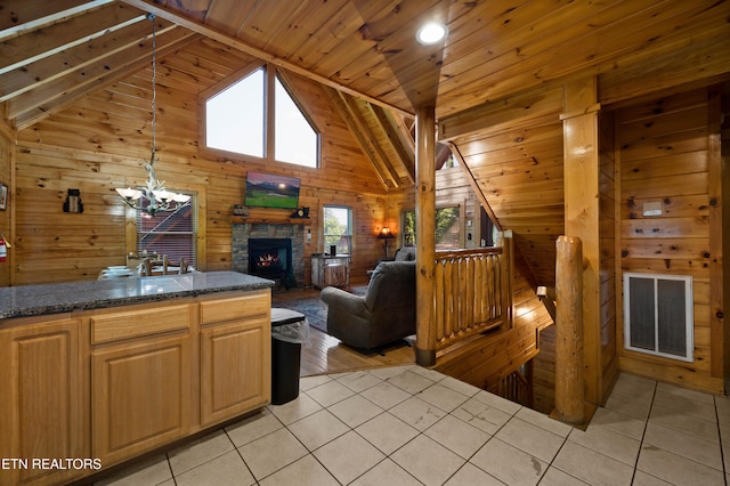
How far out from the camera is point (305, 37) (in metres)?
1.88

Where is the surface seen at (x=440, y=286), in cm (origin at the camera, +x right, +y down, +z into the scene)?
(72, 42, 284)

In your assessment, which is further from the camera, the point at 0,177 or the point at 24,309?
the point at 0,177

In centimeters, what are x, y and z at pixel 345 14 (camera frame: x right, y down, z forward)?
(-11, -128, 167)

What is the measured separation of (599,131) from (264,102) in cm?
626

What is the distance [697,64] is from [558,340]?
187cm

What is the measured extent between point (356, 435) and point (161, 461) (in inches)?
41.6

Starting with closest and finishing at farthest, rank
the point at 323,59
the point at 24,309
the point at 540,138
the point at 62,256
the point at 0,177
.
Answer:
1. the point at 24,309
2. the point at 323,59
3. the point at 540,138
4. the point at 0,177
5. the point at 62,256

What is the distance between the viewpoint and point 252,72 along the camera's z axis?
20.6 ft

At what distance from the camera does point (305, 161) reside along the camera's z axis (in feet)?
23.2

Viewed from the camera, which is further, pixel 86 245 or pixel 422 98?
pixel 86 245

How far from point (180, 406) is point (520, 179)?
11.2 feet

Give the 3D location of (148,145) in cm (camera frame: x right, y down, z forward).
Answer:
(-369, -167, 510)

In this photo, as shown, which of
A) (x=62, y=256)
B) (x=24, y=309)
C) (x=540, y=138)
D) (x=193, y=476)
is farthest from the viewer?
(x=62, y=256)

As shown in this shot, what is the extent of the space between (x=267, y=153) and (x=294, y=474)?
20.0 feet

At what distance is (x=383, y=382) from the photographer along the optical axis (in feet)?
8.09

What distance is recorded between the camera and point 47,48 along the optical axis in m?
2.48

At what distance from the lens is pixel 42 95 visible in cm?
354

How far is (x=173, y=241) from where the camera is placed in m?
5.40

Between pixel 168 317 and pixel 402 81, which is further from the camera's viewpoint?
pixel 402 81

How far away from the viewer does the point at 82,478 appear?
1401 mm

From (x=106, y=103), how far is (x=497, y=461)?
6646mm

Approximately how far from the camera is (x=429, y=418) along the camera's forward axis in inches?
78.2
